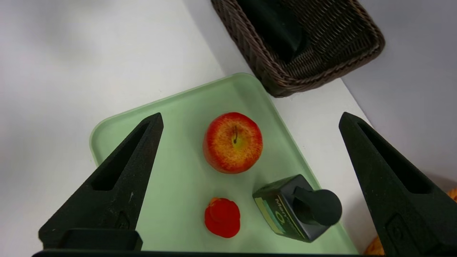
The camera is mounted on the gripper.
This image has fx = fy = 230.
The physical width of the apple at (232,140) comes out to 7.2 cm.
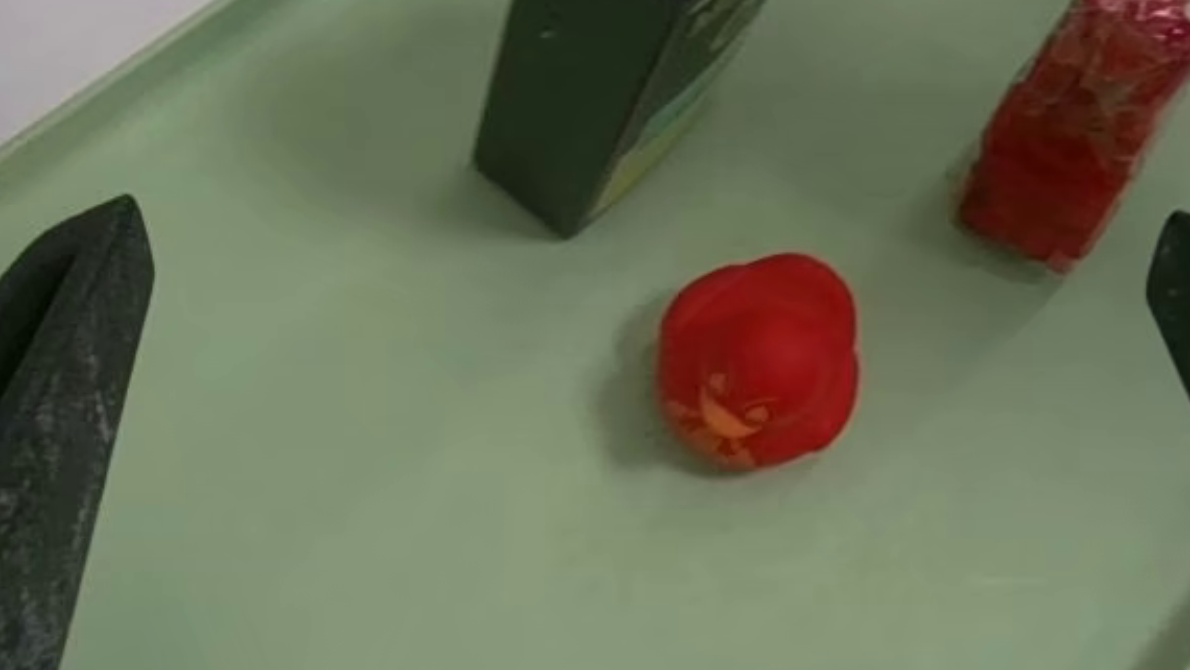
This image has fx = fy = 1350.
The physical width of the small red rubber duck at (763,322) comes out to 4.4 cm.
